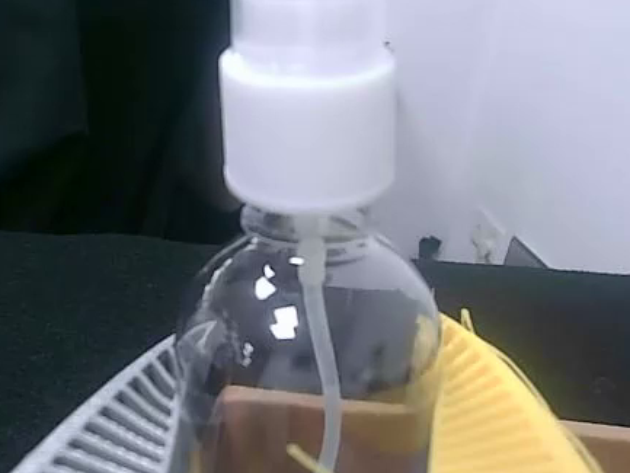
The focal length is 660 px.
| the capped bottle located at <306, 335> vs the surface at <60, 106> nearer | The capped bottle located at <306, 335> |
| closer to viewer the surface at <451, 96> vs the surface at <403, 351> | The surface at <403, 351> |
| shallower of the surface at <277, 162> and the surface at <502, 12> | The surface at <277, 162> |
